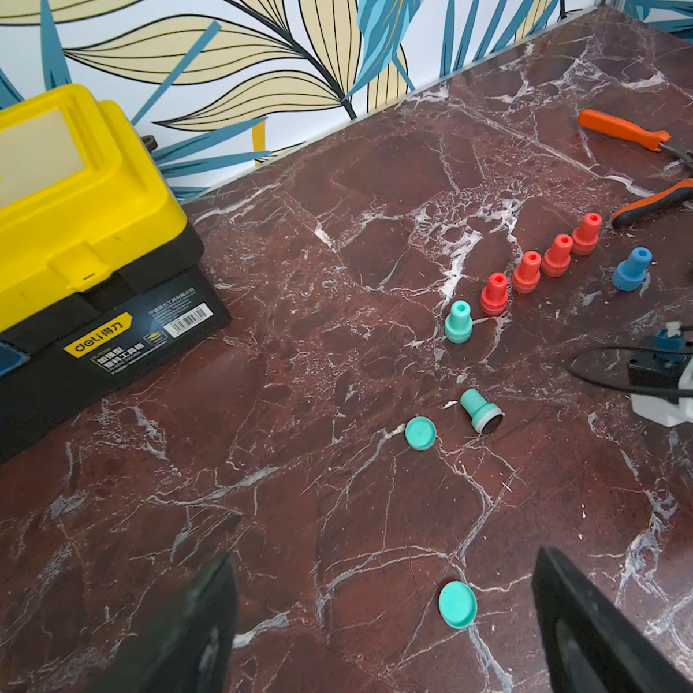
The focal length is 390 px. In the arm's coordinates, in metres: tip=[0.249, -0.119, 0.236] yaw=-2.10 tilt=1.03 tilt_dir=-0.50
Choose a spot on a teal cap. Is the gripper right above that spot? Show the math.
Teal cap: at (457, 598)
Where the gripper would land: (402, 592)
Offset right in the image ≈ 0.040 m
Offset up in the image ≈ -0.003 m
Image right, in the arm's axes = (cos(yaw), sin(yaw)) = (cos(-2.10), sin(-2.10)) = (-0.505, -0.863)
Image up, in the arm's axes = (-sin(yaw), cos(yaw)) = (0.863, -0.505)
Move = offset right × image right + offset up × image up = 0.040 × (-0.505, -0.863) + (-0.003) × (0.863, -0.505) = (-0.023, -0.033) m
Goal = tip + move = (0.249, -0.119) + (-0.023, -0.033) = (0.226, -0.152) m
Length of the move = √((-0.023)² + (-0.033)²) = 0.040 m
Lined up (within 0.02 m)? 0.040 ≥ 0.02, so no
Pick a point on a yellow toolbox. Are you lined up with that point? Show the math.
Yellow toolbox: at (22, 284)
Where the gripper would land: (402, 592)
Offset right in the image ≈ -0.244 m
Offset up in the image ≈ 0.162 m
Image right, in the arm's axes = (cos(yaw), sin(yaw)) = (cos(-2.10), sin(-2.10)) = (-0.505, -0.863)
Image up, in the arm's axes = (-sin(yaw), cos(yaw)) = (0.863, -0.505)
Move = offset right × image right + offset up × image up = -0.244 × (-0.505, -0.863) + 0.162 × (0.863, -0.505) = (0.263, 0.129) m
Goal = tip + move = (0.249, -0.119) + (0.263, 0.129) = (0.512, 0.010) m
Length of the move = √(0.263² + 0.129²) = 0.293 m
Lined up (within 0.02 m)? 0.293 ≥ 0.02, so no
